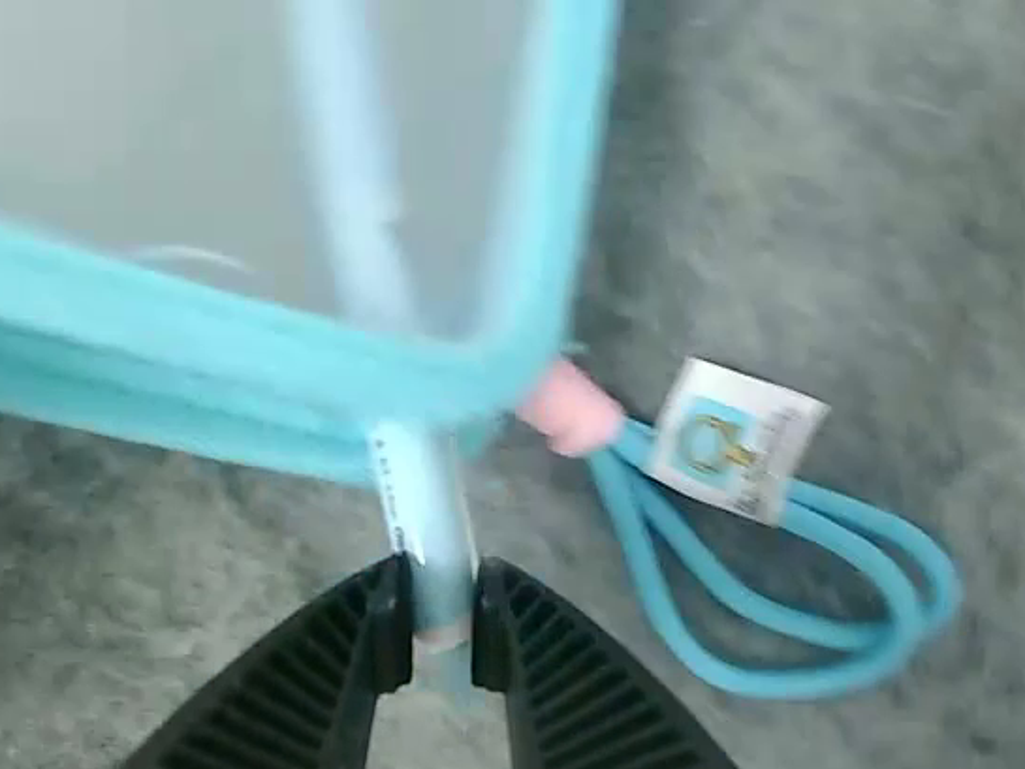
Query: How much is the width of the small white tag at (734,431)? (in inches)
Result: 1.3 inches
Query: How far off is the small white tag at (734,431) from whoever took this picture? (in inches)
Result: 7.2 inches
